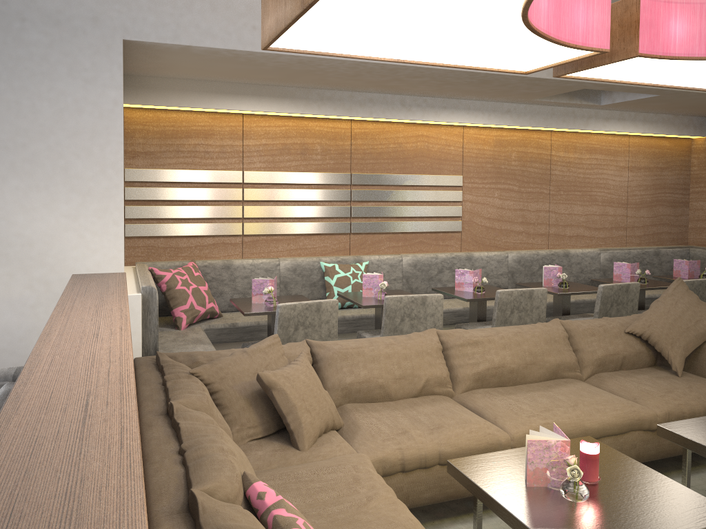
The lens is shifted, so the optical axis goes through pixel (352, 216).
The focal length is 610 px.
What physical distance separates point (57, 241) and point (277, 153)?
80.4 inches

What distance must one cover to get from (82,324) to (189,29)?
2.10 meters

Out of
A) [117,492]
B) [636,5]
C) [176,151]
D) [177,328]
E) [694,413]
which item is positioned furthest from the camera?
[176,151]

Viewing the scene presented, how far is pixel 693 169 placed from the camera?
6.45 m

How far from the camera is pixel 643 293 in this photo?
502 cm

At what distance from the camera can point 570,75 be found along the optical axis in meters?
2.66

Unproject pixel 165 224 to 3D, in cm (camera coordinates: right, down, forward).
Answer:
(-141, 6, 456)

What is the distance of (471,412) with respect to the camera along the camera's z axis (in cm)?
279

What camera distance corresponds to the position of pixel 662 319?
11.1 ft

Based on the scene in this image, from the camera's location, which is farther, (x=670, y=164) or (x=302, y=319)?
(x=670, y=164)

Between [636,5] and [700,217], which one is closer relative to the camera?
[636,5]

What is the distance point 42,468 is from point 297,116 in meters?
4.19

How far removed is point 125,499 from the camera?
0.76 metres

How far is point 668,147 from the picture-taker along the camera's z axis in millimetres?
6345

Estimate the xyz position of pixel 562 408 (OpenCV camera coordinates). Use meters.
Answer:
(0.97, 0.89, 2.81)

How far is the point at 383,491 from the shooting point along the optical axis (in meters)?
2.03

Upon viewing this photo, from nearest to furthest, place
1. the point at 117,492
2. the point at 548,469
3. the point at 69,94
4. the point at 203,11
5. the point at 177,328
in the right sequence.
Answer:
the point at 117,492 < the point at 548,469 < the point at 69,94 < the point at 203,11 < the point at 177,328

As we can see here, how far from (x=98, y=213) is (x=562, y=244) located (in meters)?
4.32

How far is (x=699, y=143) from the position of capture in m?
6.37

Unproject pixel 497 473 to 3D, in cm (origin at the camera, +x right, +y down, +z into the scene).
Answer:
(50, 90, 213)

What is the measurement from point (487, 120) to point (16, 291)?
12.6 feet

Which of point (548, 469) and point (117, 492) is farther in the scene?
point (548, 469)

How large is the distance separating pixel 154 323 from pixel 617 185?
4742 millimetres
